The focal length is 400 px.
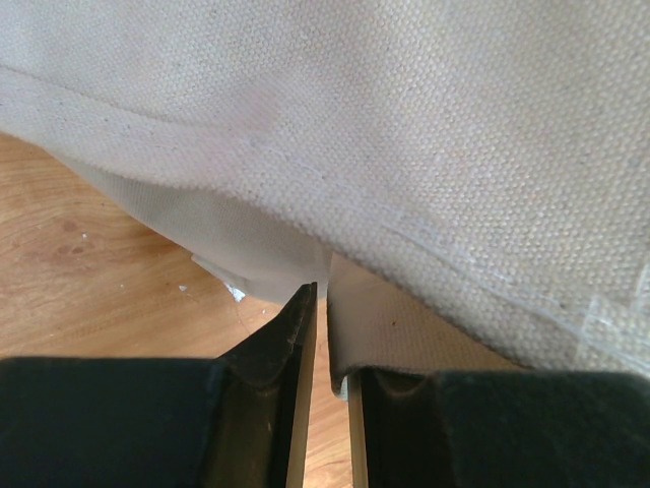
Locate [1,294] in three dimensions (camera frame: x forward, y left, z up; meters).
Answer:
(0.169, 0.142, -0.020)

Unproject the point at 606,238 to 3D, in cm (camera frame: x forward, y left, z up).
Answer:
(7.1, -5.0, 0.2)

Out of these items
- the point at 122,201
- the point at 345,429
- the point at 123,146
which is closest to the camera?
the point at 123,146

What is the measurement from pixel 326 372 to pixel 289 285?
8.5 cm

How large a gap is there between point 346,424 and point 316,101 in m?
0.232

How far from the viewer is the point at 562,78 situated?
7.9 centimetres

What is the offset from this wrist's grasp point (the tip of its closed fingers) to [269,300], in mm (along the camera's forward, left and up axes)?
(70, 33, -11)

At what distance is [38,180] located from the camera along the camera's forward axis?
0.557 ft

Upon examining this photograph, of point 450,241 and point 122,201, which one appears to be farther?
point 122,201

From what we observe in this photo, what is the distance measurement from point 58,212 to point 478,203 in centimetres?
18.0

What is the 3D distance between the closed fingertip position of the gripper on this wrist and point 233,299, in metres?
0.088

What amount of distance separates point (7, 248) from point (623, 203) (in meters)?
0.215

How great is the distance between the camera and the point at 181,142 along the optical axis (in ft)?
0.308

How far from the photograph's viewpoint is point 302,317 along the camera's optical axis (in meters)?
0.109

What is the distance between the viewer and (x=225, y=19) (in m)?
0.099

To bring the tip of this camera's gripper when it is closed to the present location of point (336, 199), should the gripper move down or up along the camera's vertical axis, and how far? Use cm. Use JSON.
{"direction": "up", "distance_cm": 2.8}

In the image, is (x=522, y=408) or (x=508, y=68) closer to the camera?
(x=522, y=408)

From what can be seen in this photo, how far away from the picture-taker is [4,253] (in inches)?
6.61

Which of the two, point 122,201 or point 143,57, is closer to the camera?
point 143,57

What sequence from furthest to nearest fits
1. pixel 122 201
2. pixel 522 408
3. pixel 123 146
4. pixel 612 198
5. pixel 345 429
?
pixel 345 429 → pixel 122 201 → pixel 123 146 → pixel 612 198 → pixel 522 408

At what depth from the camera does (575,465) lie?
29mm

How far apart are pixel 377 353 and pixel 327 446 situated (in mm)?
209

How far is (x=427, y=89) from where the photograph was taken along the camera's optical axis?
0.087 m

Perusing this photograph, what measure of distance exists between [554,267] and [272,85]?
0.074 m

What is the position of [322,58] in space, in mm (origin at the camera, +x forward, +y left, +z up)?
(95, 2, 46)

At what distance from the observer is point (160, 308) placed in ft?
0.660

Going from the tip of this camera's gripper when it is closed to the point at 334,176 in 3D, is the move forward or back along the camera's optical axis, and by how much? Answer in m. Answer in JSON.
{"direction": "back", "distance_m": 0.065}
